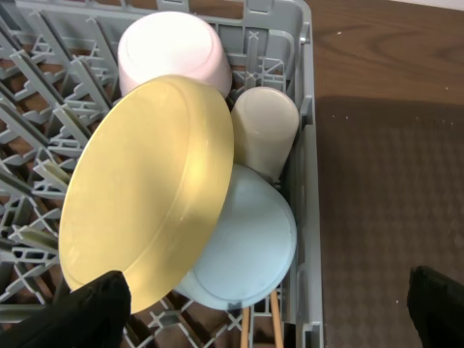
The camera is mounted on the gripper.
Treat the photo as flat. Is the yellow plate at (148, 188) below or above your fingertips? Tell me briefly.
In the photo, the yellow plate at (148, 188) is above the fingertips.

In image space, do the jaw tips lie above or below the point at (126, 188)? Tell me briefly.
In the picture, the jaw tips are below the point at (126, 188).

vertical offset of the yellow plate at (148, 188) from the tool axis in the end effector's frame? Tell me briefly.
It's 2.1 centimetres down in the gripper's frame.

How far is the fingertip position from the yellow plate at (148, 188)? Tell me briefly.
Around 12.4 centimetres, I'd say.

